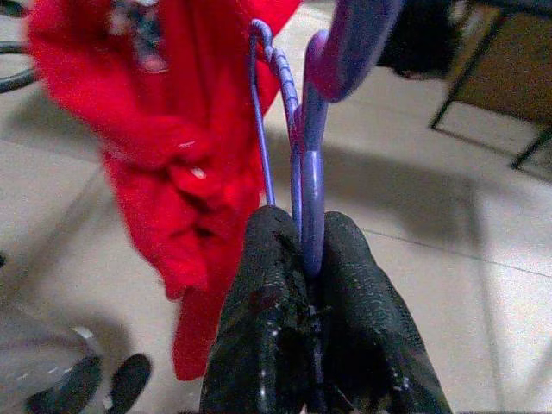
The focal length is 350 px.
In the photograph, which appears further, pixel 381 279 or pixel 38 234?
pixel 38 234

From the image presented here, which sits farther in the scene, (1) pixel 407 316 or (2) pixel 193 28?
(2) pixel 193 28

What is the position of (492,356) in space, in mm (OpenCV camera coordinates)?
(516, 370, 816)

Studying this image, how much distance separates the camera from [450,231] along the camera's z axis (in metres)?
0.980

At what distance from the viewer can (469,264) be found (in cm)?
93.4

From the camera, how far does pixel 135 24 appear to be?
0.781ft

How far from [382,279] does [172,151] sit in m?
0.227

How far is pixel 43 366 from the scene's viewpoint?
0.381 m

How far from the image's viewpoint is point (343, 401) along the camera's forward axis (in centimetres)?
5.9

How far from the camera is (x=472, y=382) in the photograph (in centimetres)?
78.2

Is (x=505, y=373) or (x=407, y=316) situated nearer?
(x=407, y=316)

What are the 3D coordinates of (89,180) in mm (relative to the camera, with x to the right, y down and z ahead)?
(-516, -55, 970)

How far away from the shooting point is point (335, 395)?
60 millimetres

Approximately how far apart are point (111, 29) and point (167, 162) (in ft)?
0.323

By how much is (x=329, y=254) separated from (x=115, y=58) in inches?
9.63

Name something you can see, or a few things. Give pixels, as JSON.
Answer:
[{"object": "red garment", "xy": [163, 128]}, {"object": "purple hanger", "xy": [305, 172]}]

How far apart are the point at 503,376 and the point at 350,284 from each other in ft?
3.201

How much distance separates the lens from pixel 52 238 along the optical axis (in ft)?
2.903
